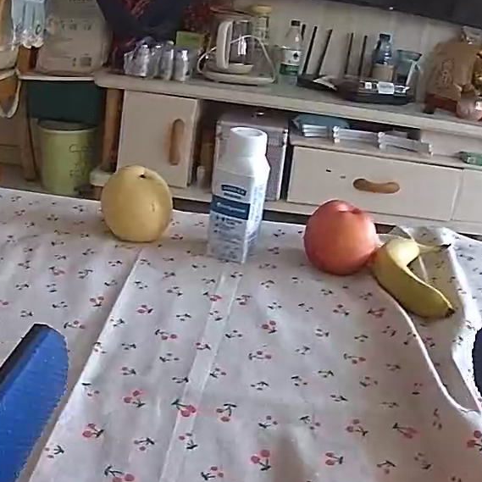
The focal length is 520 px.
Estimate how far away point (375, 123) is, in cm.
170.5
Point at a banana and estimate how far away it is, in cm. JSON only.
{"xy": [390, 264], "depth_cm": 52.2}
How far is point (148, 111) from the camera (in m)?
1.603
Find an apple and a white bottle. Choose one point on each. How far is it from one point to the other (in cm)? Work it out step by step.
Apple: pixel (136, 199), depth ≈ 53.8 cm
White bottle: pixel (240, 176), depth ≈ 52.2 cm
Difference across the image ≈ 11.3 cm
Depth difference = 53.8 − 52.2 = 1.6 cm
Straight-line distance = √(difference across the image² + depth difference²) = √(11.3² + 1.6²) = 11.4 cm
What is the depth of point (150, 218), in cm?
54.3
